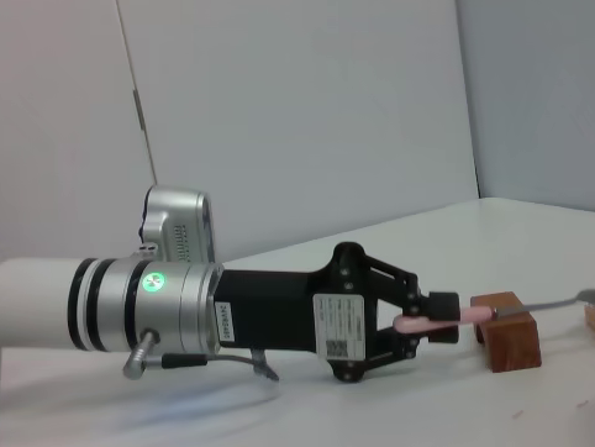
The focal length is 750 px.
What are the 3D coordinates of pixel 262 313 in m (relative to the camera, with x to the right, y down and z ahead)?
(-0.020, 0.052, 0.440)

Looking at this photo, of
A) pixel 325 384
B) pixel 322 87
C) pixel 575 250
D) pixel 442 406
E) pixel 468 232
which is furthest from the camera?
pixel 322 87

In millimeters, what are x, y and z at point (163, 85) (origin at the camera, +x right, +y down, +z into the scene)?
(-146, -151, 823)

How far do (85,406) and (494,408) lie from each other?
0.27m

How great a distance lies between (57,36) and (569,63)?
1.744 feet

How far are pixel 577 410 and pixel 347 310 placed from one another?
13.2cm

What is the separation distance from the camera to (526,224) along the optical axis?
0.79 m

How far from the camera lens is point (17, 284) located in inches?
17.80

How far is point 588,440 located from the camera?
355mm

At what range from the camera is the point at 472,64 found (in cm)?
91.5

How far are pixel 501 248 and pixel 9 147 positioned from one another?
19.95 inches

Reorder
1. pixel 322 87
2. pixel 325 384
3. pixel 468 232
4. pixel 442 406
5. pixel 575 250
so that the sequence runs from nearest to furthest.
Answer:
pixel 442 406
pixel 325 384
pixel 575 250
pixel 468 232
pixel 322 87

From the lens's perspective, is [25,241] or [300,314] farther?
[25,241]

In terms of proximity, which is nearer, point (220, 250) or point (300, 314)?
point (300, 314)

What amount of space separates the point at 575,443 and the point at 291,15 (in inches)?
24.49

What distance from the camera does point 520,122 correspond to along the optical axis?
860 millimetres

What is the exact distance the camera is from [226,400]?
18.69 inches

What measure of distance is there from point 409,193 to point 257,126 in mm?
210

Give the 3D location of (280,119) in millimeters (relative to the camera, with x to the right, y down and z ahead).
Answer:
(-19, -121, 866)

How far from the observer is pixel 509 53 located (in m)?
0.85

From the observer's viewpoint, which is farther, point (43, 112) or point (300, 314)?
point (43, 112)

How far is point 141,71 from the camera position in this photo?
81.5 cm

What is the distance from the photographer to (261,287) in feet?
1.45
